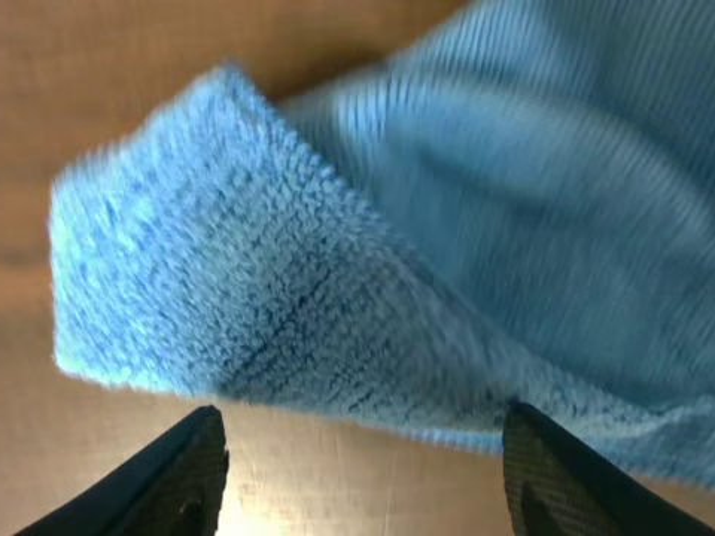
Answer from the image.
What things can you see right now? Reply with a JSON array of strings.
["blue cloth", "brown wooden surface", "black gripper fingers"]
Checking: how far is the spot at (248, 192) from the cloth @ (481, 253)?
2.4 inches.
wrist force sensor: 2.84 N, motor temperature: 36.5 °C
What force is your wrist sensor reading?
My wrist force sensor reads 2.84 N.
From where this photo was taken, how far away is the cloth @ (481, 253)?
4.9 inches.
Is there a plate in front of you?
No, there is no plate in view.
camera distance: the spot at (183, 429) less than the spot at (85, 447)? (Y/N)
Y.
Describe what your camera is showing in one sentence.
A blue, fuzzy cloth with a folded-over corner lies on a brown wooden surface, with two black gripper fingers at the bottom of the view.
